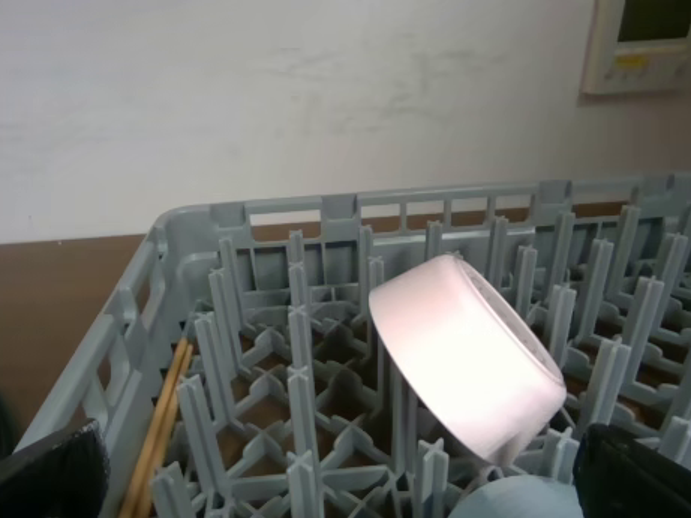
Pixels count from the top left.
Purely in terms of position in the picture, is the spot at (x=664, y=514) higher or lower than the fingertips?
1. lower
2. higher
1
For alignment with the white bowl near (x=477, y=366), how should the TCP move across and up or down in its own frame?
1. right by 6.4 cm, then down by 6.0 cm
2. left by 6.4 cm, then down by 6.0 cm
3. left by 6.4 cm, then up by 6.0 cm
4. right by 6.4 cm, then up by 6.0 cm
1
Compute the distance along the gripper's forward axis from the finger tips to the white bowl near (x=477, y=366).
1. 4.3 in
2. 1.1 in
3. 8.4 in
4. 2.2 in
1
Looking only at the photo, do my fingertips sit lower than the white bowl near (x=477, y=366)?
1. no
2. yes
2
